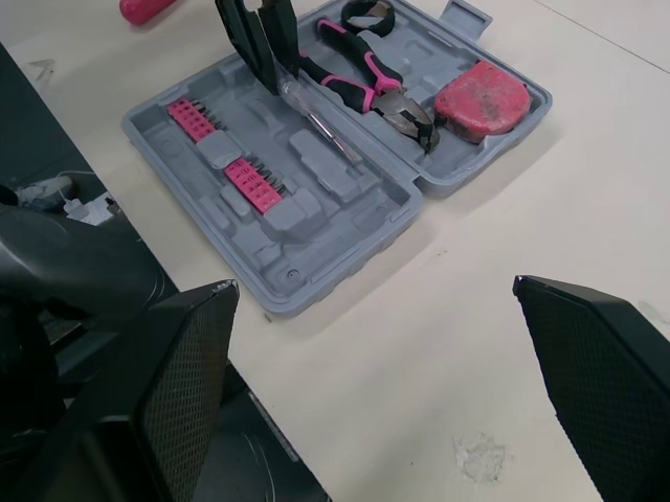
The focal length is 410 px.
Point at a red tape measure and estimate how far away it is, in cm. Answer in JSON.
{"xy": [483, 98], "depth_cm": 28.7}
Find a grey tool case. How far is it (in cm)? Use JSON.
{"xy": [313, 274], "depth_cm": 24.0}
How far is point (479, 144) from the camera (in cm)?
28.0
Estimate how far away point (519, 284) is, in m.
0.098
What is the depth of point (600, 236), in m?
0.258
